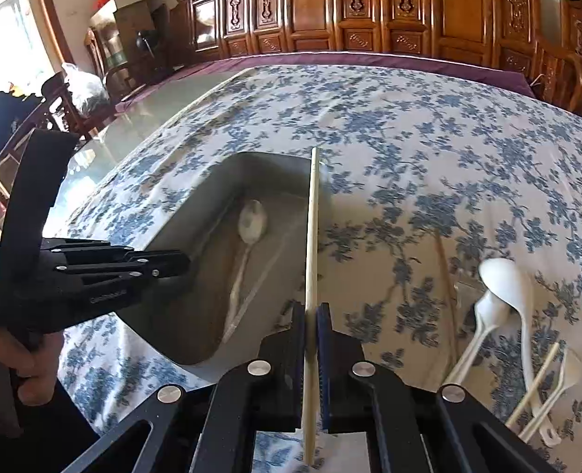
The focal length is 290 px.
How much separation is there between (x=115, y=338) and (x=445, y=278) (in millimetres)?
316

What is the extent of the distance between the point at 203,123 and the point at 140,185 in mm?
184

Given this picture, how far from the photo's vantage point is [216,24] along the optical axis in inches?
52.76

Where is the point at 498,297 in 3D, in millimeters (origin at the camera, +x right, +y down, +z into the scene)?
(157, 46, 173)

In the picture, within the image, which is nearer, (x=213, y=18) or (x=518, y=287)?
(x=518, y=287)

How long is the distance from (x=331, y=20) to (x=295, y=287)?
133.6 cm

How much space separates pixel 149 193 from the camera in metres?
0.389

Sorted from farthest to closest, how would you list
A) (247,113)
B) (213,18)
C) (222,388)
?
1. (213,18)
2. (247,113)
3. (222,388)

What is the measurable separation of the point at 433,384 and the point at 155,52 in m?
2.055

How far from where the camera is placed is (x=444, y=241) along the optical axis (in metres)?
0.239

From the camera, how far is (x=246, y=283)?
254 millimetres

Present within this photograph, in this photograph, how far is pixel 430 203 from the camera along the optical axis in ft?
0.890

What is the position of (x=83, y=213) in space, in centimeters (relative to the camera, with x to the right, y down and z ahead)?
(-37.2, -4.2, 41.4)

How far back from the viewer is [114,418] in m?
0.182

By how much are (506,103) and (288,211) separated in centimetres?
49.2

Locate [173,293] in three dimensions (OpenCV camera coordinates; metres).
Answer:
(-0.115, 0.054, 0.260)

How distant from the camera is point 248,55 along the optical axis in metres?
1.373

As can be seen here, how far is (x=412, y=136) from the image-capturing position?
0.357m

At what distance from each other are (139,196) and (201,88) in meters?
0.463

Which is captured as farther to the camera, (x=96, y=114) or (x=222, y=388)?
(x=96, y=114)

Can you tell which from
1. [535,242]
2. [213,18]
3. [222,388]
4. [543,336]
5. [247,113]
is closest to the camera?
[222,388]

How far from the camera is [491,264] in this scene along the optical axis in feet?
0.638

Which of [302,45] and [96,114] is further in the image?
[96,114]
